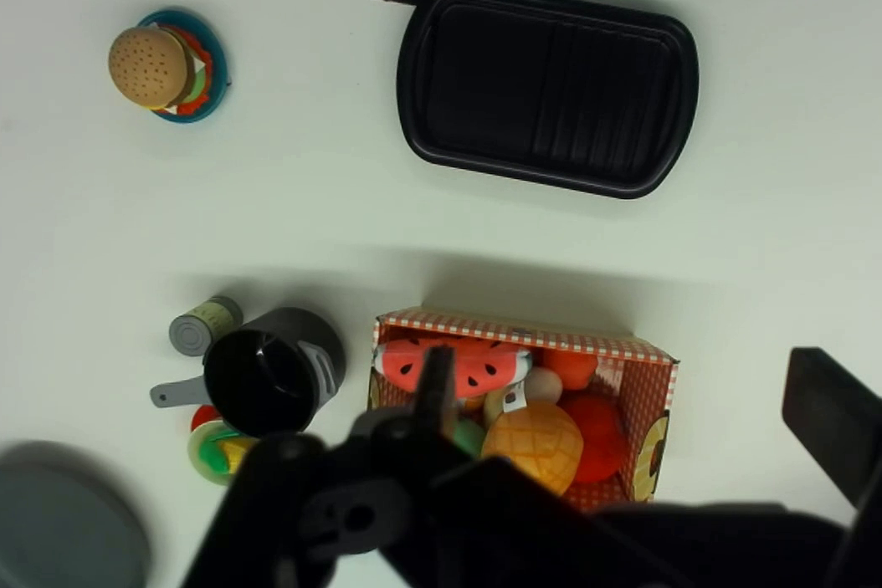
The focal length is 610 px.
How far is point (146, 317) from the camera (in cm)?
64.9
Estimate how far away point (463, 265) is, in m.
0.603
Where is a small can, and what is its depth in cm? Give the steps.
Pixel: (212, 319)
Edges: (175, 348), (233, 301)
Size in the image = √((233 - 175)² + (348 - 301)²) = 75 px
True size ≈ 6.9 cm
Depth = focal length × true size / size in the image = 610 × 6.9 / 75 = 56.1 cm
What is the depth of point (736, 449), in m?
0.635
